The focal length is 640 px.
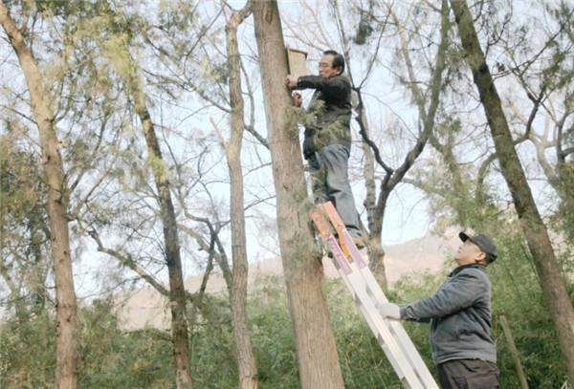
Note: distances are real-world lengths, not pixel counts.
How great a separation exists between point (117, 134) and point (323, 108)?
3087 mm

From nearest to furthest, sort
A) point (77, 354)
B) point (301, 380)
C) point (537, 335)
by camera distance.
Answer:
point (301, 380)
point (77, 354)
point (537, 335)

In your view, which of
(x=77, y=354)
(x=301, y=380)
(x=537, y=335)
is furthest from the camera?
(x=537, y=335)

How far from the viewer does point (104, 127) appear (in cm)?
618

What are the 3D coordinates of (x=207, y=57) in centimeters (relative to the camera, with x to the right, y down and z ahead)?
(-80, -137, 643)

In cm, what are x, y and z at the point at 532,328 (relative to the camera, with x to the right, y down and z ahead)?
(284, 155, 743)

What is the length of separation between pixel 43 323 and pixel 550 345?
18.8 feet

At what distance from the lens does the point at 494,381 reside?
10.00 ft

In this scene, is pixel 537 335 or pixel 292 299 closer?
pixel 292 299

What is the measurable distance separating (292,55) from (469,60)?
3.19 m

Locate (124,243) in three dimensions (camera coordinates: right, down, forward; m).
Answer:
(-1.68, 0.51, 6.67)

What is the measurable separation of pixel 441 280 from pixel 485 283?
6.48 m

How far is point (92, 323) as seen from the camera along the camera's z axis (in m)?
6.53

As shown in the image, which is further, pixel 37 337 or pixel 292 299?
pixel 37 337

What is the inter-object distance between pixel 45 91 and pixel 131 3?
1.28m

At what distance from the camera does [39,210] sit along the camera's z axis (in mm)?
6840

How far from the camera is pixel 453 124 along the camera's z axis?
6.82m

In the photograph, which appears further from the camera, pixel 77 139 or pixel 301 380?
pixel 77 139

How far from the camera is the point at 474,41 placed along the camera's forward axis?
652cm

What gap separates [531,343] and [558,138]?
245cm

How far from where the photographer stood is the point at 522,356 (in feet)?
24.3

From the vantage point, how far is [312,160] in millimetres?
3850

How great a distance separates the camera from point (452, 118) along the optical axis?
684 cm
